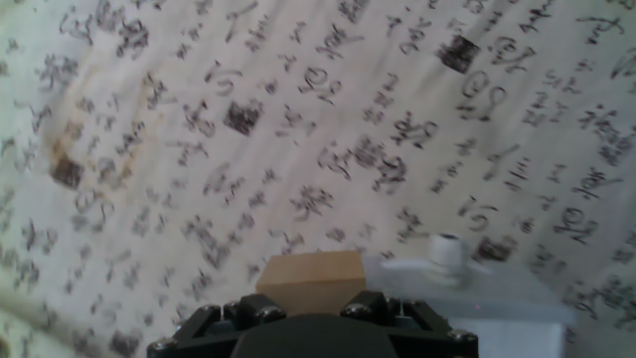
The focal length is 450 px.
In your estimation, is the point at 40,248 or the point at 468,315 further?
the point at 40,248

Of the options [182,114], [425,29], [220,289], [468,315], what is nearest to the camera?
[468,315]

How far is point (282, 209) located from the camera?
47.5cm

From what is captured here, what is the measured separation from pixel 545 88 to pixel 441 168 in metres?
0.124

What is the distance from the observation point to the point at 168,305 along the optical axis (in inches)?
19.76

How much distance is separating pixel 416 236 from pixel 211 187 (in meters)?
0.223

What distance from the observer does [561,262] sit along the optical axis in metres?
0.463

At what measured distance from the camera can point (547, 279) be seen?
0.466 m

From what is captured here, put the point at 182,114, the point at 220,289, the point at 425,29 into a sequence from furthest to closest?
the point at 220,289 > the point at 182,114 > the point at 425,29

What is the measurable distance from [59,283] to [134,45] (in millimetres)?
277

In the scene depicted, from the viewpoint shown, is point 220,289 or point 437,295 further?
point 220,289

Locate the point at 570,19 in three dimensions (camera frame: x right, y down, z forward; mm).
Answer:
(236, -147, 426)

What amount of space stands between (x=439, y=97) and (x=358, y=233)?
0.161m

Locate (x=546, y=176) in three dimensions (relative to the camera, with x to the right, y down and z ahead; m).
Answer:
(0.225, 0.002, 0.451)

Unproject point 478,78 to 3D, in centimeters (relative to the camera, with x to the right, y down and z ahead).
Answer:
(15.4, -9.4, 43.9)

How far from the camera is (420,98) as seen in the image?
444mm

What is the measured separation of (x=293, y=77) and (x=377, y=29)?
0.308 feet

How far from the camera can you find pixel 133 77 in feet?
1.507

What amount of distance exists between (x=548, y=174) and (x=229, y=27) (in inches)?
13.76

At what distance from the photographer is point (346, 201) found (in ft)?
1.537

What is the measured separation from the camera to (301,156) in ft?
1.522

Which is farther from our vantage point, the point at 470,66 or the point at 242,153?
the point at 242,153

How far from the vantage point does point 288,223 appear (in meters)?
0.478
